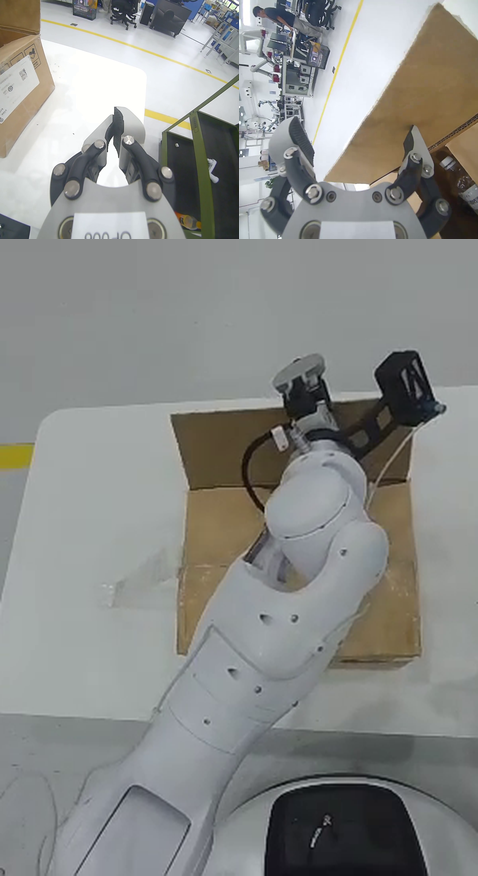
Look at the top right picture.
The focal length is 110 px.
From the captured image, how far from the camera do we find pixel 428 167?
0.262ft

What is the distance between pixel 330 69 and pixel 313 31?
1256 millimetres

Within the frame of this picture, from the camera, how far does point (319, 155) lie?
9.858 feet

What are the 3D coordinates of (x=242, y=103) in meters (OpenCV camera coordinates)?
(-5.468, -0.747, 4.635)

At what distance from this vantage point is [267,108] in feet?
15.522

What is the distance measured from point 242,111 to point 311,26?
5.233 metres

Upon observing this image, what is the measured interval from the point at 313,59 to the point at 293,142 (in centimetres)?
293.5

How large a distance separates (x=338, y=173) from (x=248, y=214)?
7.316 metres

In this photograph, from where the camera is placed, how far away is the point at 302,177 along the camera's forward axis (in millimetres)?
65

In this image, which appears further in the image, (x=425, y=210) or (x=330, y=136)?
(x=330, y=136)

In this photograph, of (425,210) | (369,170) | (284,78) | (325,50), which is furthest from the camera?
(284,78)

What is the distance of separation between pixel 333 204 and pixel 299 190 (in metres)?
0.023

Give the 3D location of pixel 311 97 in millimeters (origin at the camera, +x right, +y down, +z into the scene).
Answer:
(-1586, -757, 3615)

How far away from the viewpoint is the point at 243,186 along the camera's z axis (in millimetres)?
4166

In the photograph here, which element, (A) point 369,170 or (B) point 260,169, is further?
(B) point 260,169

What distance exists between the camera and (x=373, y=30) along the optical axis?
1.333 metres

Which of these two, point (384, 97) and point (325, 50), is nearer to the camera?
point (384, 97)

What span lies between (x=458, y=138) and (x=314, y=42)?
2.925m

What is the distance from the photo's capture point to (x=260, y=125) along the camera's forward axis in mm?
4579

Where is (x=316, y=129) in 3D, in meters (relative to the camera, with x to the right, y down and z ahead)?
(-1.236, 0.307, 3.179)

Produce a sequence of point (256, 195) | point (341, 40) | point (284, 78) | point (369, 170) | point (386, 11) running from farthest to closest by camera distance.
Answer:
point (256, 195)
point (284, 78)
point (341, 40)
point (386, 11)
point (369, 170)

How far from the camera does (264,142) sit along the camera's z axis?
4.760m

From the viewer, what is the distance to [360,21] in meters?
1.522
